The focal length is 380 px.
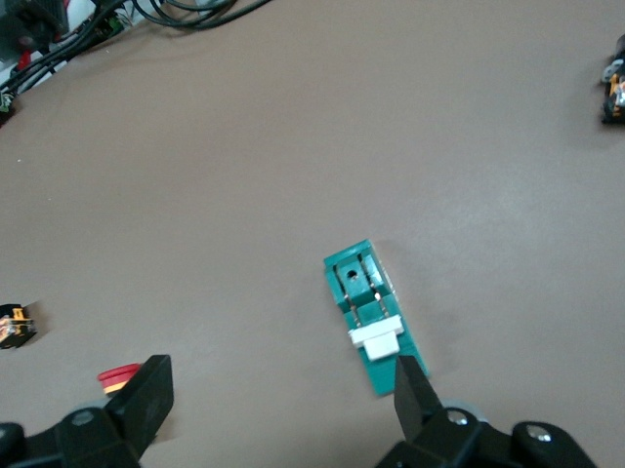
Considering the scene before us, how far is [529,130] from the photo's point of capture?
32.8 centimetres

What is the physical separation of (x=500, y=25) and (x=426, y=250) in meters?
0.23

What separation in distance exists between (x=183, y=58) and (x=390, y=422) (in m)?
0.46

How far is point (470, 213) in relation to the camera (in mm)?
328

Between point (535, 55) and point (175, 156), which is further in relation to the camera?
point (175, 156)

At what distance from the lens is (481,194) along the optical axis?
0.33m

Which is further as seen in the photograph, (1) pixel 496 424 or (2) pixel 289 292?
(2) pixel 289 292

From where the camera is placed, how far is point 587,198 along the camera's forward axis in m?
0.30

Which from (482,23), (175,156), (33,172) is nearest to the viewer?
(482,23)

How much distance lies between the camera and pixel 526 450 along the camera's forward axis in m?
0.09

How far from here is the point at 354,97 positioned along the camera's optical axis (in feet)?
1.26

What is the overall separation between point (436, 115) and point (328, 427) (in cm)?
29.9

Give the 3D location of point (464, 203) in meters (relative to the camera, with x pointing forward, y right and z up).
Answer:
(0.331, 0.131, 0.031)

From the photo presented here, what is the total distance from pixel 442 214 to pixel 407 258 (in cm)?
5.0

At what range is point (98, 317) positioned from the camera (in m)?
0.42

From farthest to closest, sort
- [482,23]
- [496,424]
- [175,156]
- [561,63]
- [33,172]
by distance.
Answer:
[33,172], [175,156], [482,23], [561,63], [496,424]

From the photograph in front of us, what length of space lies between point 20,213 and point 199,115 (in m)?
0.28

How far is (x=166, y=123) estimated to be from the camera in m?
0.45

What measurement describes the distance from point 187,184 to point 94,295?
0.542 ft

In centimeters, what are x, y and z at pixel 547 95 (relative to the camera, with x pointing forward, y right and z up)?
(33.0, 20.4, 12.6)

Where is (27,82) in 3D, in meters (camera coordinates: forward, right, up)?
(0.537, -0.411, 0.223)

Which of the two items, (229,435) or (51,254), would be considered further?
(51,254)

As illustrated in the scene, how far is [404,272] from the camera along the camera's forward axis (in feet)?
1.09
